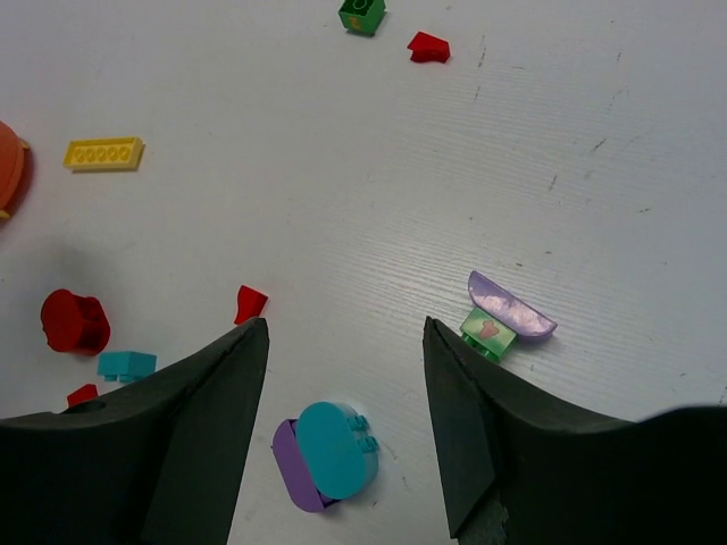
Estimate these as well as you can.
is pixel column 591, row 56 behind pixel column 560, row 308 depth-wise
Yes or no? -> yes
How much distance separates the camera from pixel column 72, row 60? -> 557 millimetres
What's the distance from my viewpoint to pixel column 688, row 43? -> 333 millimetres
